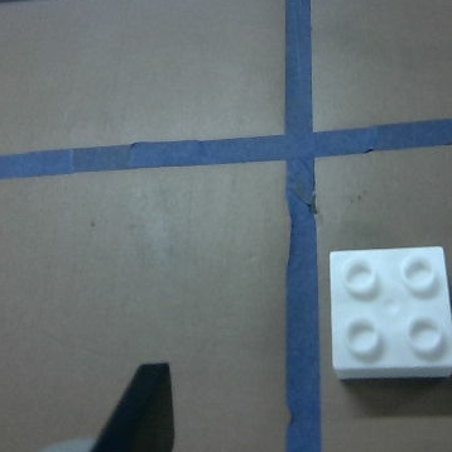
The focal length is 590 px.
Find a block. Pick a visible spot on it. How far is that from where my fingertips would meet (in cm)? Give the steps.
Where the fingertips would meet: at (346, 375), depth ≈ 16.0 cm
Block: at (392, 312), depth ≈ 15.7 cm
Forward = object depth - fingertip depth = 15.7 - 16.0 = -0.3 cm
Right of the fingertips ≈ 1.2 cm
Down from the fingertips ≈ -1.8 cm
Total distance = √(forward² + right² + down²) = √((-0.3)² + 1.2² + (-1.8)²) = 2.2 cm
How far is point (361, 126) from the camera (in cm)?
20.6
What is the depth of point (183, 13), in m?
0.241
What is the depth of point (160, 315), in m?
0.186
